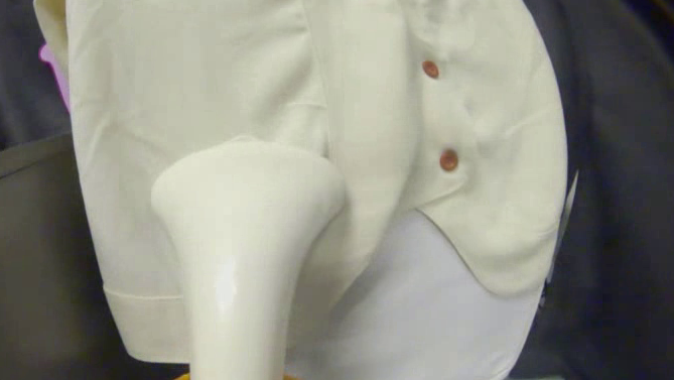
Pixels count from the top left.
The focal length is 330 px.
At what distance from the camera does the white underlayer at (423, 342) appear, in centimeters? 23.2 cm.
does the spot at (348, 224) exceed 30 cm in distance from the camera No.
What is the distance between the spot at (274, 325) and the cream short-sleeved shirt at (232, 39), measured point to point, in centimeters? 16.8 cm.
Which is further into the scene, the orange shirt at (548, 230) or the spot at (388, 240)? No orange shirt in view.
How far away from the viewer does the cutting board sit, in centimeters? Not in the image.
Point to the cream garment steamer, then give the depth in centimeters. (237, 291), 10.5 cm
